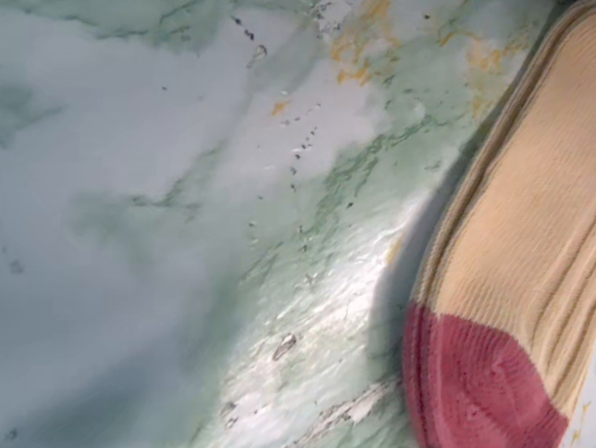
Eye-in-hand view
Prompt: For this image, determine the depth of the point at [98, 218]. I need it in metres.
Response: 0.129 m.

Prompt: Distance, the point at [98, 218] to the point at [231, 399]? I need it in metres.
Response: 0.053 m.

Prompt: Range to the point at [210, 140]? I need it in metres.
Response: 0.135 m.

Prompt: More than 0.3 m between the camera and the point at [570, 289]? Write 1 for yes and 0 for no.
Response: 0

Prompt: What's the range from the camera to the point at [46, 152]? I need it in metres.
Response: 0.125 m.

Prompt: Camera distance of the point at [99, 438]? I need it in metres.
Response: 0.135 m.

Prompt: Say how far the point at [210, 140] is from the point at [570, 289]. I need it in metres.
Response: 0.130 m.

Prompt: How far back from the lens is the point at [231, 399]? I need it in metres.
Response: 0.144 m.

